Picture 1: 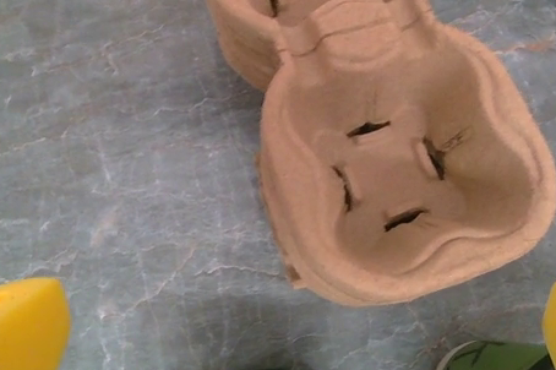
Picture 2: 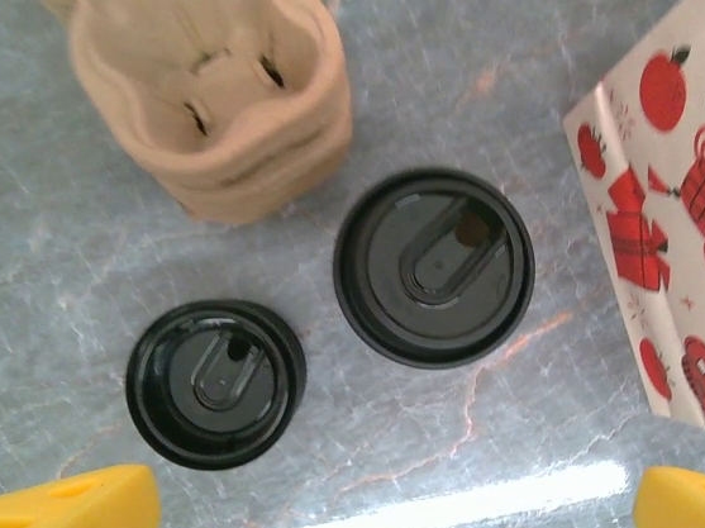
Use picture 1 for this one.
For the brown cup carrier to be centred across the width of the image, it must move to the left.
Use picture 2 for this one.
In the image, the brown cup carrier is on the left.
